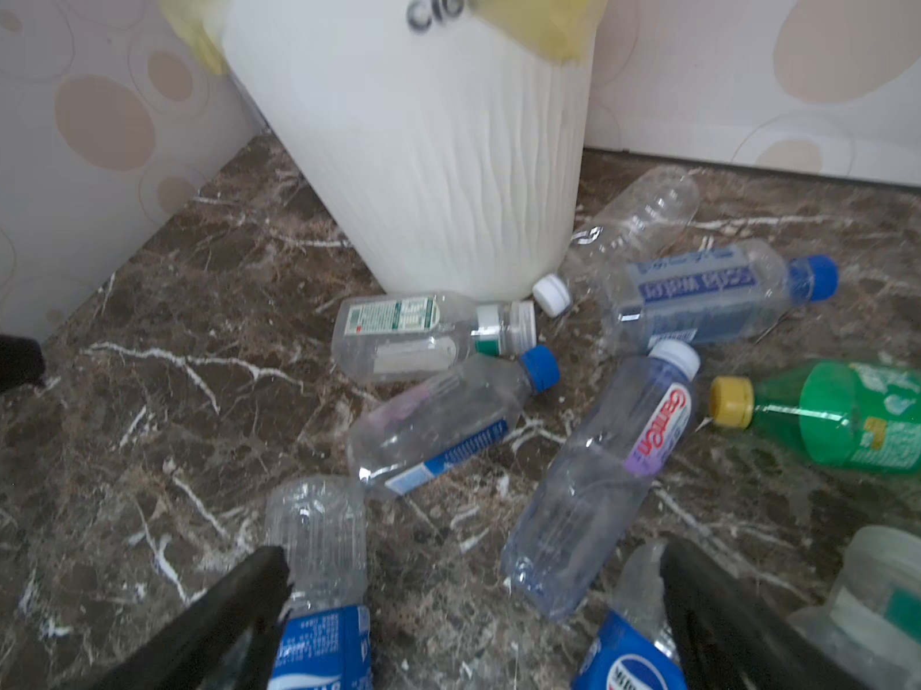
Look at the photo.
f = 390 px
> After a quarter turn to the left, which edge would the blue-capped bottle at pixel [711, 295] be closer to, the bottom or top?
top
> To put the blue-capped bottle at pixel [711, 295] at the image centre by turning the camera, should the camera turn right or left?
right
